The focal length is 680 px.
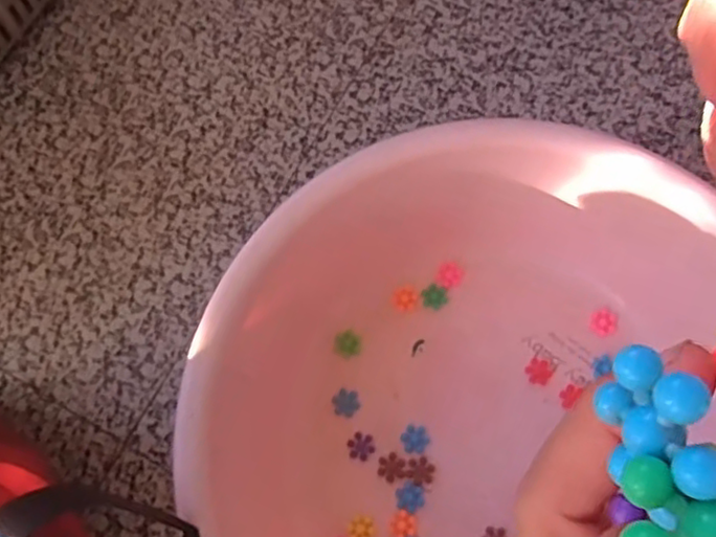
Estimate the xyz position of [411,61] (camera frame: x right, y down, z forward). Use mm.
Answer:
(61, -234, 764)

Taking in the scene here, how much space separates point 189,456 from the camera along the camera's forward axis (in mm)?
495

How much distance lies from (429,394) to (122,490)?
30.3 cm

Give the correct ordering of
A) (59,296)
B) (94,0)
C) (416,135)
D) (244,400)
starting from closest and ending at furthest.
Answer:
1. (416,135)
2. (244,400)
3. (59,296)
4. (94,0)

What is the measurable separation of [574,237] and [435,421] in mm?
222

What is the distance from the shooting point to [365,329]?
26.45 inches

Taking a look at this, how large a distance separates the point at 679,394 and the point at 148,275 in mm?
667

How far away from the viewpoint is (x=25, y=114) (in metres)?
0.769

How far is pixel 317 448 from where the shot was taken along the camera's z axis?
2.114ft

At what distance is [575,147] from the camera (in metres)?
0.548

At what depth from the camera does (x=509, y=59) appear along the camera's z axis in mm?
761

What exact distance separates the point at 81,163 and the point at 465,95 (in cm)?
42.7

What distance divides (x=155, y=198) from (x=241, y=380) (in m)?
0.227

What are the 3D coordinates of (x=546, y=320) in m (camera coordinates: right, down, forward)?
(0.186, 0.051, 0.666)

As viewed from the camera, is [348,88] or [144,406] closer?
[144,406]

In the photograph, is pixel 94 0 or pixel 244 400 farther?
pixel 94 0

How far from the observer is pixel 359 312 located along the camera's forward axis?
2.202 ft

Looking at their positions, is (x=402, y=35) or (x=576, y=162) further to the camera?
(x=402, y=35)

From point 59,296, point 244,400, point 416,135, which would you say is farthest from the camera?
point 59,296

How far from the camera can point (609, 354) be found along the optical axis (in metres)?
0.664

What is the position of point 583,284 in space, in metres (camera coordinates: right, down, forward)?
(0.220, 0.015, 0.660)

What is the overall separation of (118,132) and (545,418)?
544 millimetres

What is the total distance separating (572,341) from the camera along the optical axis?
2.178 feet
